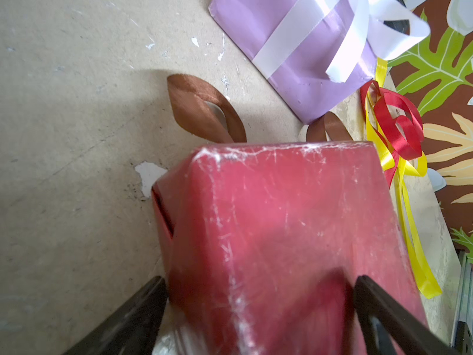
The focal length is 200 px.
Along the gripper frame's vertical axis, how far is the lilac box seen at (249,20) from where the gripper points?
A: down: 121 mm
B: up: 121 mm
B

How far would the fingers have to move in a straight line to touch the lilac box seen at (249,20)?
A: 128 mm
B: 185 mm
B

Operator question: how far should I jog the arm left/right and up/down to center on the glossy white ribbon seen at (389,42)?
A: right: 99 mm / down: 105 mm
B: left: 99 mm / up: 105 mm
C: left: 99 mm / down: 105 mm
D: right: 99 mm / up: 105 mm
D

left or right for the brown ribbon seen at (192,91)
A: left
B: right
A

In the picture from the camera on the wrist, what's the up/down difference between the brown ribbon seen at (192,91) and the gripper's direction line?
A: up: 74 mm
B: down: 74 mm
A

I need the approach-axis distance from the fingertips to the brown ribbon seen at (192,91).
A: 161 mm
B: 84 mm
B

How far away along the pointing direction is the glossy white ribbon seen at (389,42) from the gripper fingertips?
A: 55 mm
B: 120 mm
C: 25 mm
B

